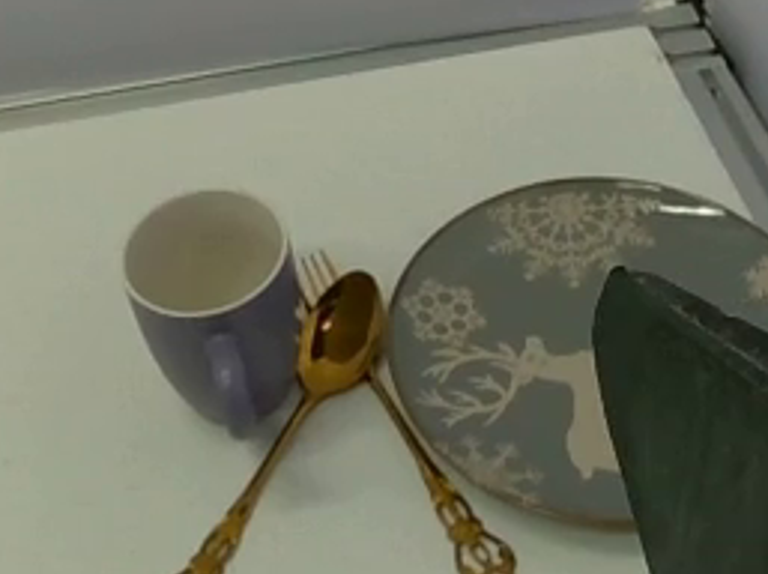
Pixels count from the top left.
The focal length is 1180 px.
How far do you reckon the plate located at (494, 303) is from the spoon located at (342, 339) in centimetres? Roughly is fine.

8

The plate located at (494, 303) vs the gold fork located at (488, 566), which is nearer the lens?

gold fork

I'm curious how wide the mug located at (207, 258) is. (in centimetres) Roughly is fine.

7

